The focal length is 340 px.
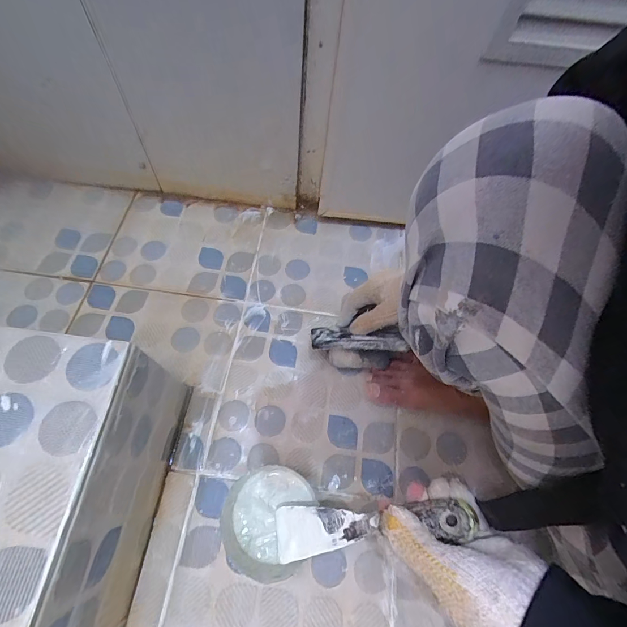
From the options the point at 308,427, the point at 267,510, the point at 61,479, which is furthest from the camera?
the point at 308,427

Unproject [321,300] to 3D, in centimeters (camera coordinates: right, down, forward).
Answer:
(1.3, -2.1, 55.2)

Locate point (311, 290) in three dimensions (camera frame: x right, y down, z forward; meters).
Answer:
(-0.003, -0.038, 0.560)

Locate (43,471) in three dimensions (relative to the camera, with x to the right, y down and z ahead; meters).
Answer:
(-0.199, 0.117, 0.251)

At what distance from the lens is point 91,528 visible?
0.903 ft

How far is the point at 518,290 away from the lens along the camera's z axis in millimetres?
173

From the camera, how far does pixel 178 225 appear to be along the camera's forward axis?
60.8 centimetres

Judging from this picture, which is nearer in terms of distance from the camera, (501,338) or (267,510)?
(501,338)

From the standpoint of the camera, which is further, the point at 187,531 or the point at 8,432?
the point at 187,531

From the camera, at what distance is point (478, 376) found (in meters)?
0.21

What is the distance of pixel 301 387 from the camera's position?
489mm

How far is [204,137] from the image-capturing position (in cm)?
51.7

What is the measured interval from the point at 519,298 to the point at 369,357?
0.30 m

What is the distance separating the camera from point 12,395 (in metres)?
0.27

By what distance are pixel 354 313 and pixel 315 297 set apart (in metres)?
0.09

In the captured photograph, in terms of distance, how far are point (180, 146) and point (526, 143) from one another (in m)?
0.53

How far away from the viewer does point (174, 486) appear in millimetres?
423

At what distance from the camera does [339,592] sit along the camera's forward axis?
39.0 cm

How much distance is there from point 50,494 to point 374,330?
1.188ft

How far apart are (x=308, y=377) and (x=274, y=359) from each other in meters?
0.06

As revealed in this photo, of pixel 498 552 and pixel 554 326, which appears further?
pixel 498 552

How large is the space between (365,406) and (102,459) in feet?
1.04

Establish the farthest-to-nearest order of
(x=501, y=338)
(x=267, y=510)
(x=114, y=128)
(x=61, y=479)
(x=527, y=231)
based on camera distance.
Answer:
(x=114, y=128) > (x=267, y=510) > (x=61, y=479) > (x=501, y=338) > (x=527, y=231)
